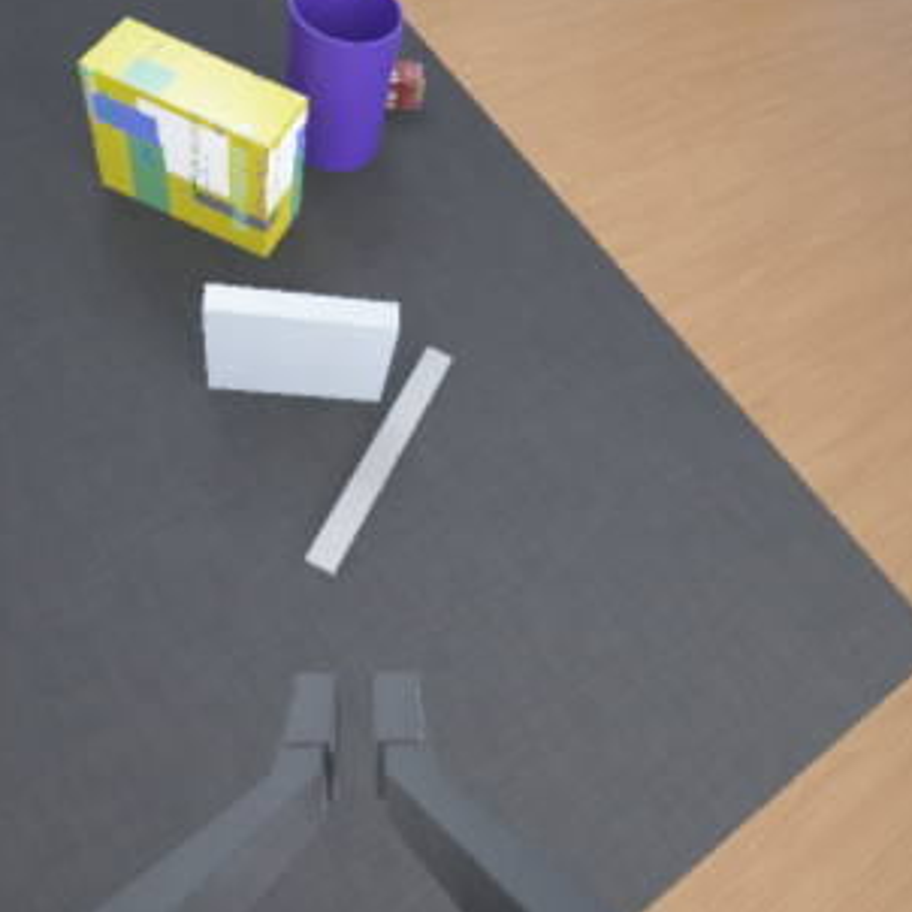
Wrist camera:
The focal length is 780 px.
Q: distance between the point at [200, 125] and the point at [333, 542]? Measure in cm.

26.3 cm

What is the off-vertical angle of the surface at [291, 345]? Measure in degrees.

0°

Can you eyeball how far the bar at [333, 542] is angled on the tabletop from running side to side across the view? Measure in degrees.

67°

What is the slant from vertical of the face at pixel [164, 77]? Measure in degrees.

90°

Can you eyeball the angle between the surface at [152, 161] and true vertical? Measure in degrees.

0°

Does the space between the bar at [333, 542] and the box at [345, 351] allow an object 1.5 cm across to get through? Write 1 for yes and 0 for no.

0

